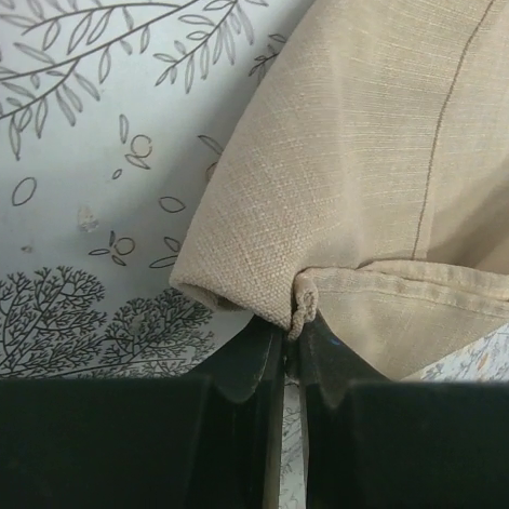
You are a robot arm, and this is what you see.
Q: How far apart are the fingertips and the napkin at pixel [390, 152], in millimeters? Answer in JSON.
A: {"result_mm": 85}
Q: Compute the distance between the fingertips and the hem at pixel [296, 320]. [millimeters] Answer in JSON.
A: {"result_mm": 22}
